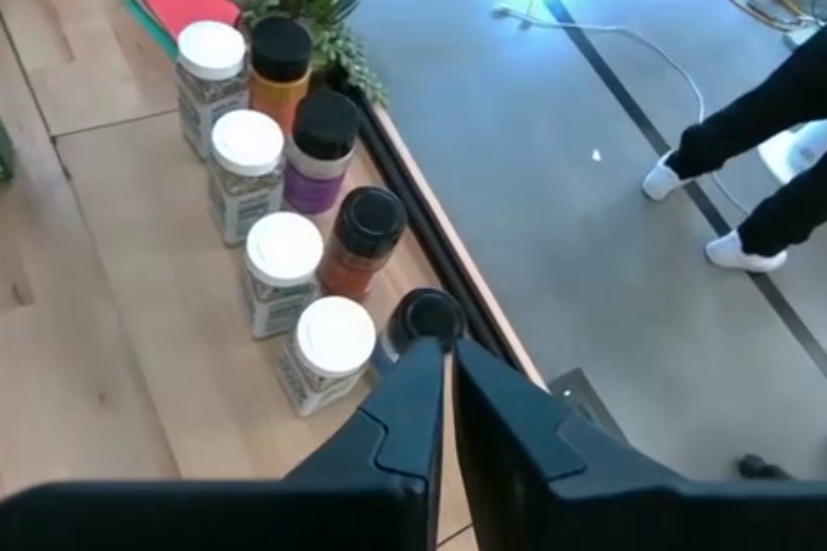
(1) Which side of the photo is the white-capped spice jar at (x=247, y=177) on, right or left?
Solution: left
(2) In image coordinates where y increases downward, which object has the bigger y value: the white-capped spice jar or the white cap at (x=212, y=42)?
Solution: the white-capped spice jar
(3) Scanning the photo from its left edge to its right, does the centre come after or before the white-capped spice jar?
Solution: after
